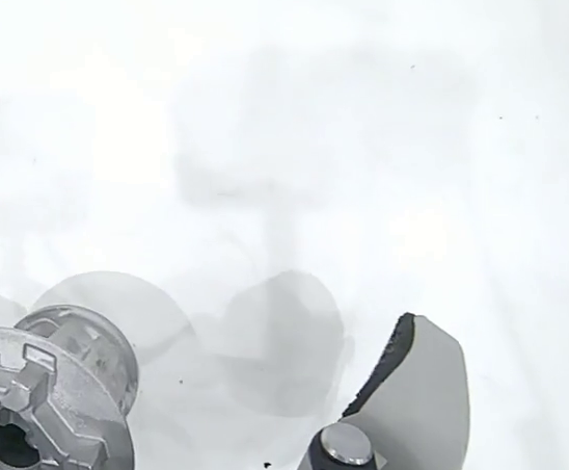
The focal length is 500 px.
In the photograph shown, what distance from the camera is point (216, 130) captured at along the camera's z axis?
0.145 m

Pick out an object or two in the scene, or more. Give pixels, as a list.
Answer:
- metal hub [14,461]

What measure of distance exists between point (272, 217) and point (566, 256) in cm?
8.3

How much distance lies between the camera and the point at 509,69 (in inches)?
6.08

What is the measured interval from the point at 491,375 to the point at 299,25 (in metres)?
0.113

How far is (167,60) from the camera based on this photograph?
0.142 m

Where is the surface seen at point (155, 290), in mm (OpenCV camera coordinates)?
(-39, 17, 145)

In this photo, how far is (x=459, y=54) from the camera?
15.2 cm

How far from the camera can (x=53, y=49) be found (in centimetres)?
13.7

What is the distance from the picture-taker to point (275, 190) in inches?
5.82

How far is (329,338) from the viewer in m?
0.153

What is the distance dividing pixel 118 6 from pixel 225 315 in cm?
9.2

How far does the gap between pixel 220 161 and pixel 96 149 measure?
0.036m

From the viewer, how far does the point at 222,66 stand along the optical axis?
14.4 cm

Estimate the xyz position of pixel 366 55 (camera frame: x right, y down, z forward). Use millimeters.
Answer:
(20, -47, 149)
